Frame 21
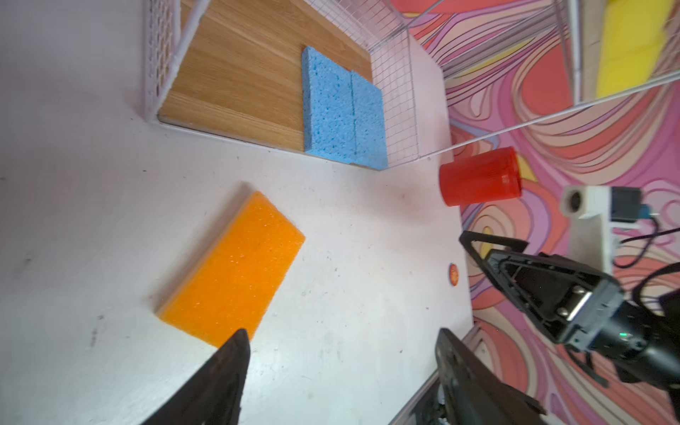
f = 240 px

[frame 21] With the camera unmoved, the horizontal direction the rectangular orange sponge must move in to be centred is right.
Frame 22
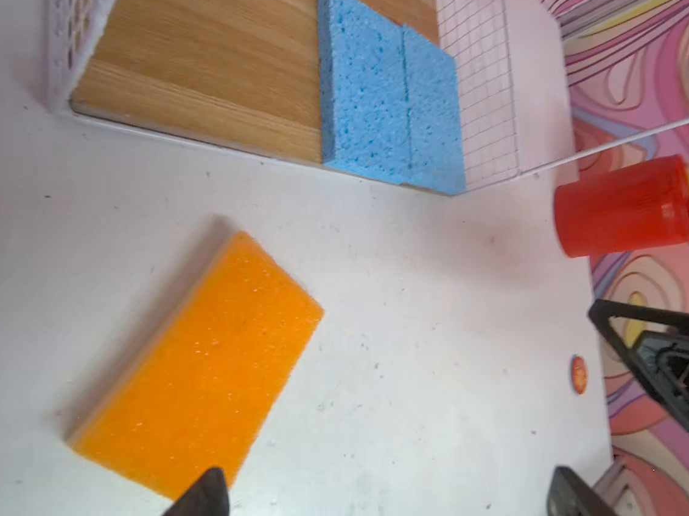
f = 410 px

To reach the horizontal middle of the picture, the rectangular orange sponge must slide right.
